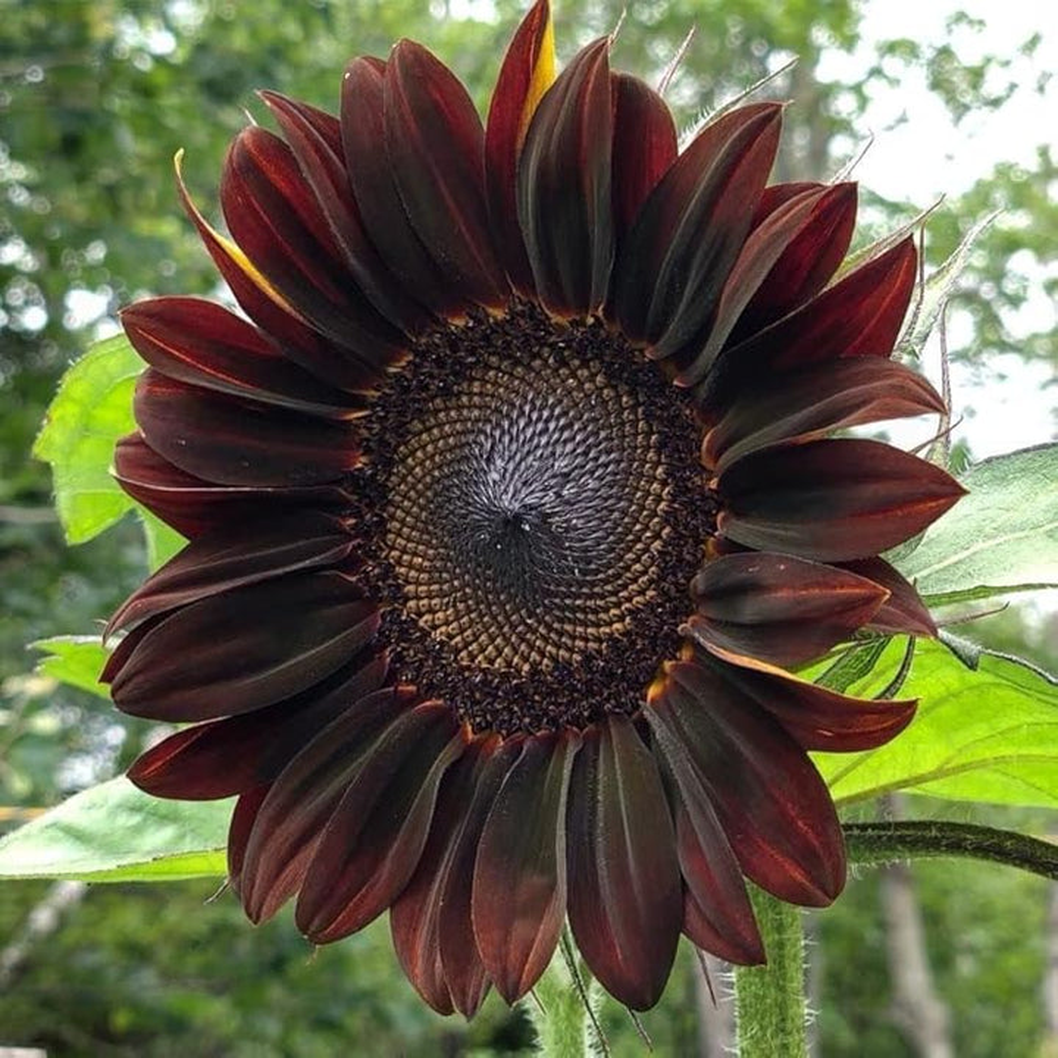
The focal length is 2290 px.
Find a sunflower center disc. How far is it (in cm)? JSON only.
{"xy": [535, 520], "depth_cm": 42.8}
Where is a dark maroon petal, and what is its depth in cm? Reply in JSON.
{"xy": [622, 866], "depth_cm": 38.4}
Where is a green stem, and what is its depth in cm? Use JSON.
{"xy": [773, 986], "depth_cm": 41.2}
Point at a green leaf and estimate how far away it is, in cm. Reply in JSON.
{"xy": [90, 437], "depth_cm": 48.9}
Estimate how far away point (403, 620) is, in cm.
44.1
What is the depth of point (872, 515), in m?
0.364
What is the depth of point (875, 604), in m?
0.353
